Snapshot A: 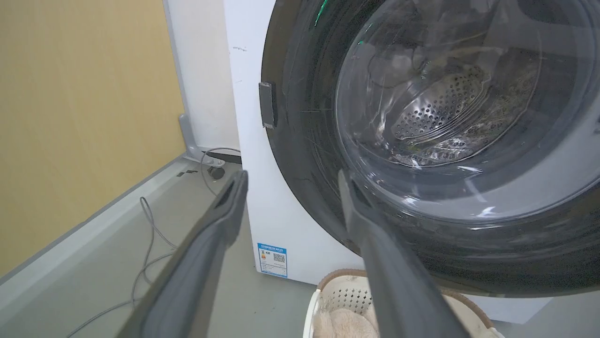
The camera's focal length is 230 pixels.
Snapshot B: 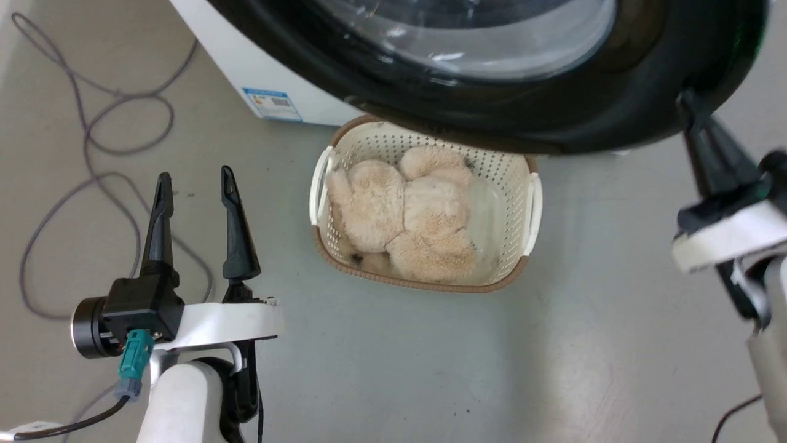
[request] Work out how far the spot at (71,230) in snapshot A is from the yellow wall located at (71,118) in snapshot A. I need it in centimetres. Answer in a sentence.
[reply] The real-world distance between the spot at (71,230) in snapshot A and the yellow wall located at (71,118) in snapshot A is approximately 32.2 cm.
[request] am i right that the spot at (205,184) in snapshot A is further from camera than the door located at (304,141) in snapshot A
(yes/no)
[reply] Yes
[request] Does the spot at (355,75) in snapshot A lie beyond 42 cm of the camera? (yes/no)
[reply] No
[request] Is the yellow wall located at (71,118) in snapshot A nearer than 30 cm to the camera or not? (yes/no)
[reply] No
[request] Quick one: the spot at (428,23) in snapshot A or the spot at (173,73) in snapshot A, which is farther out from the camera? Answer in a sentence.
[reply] Checking the spot at (173,73) in snapshot A against the spot at (428,23) in snapshot A, the farther from the camera turns out to be the spot at (173,73) in snapshot A.
